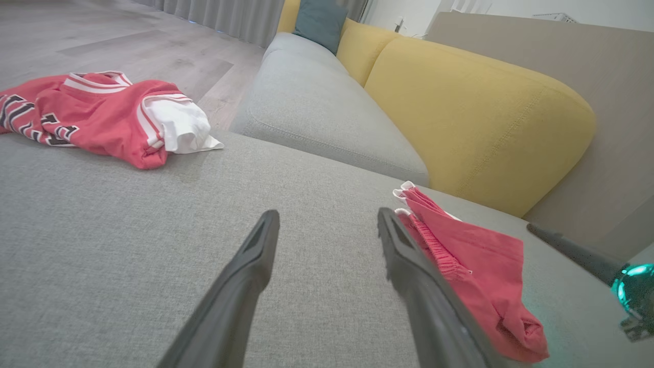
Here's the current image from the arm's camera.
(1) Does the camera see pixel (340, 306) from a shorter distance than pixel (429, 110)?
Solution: Yes
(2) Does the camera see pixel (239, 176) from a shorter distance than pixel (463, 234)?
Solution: No
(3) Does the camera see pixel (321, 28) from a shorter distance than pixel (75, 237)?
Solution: No
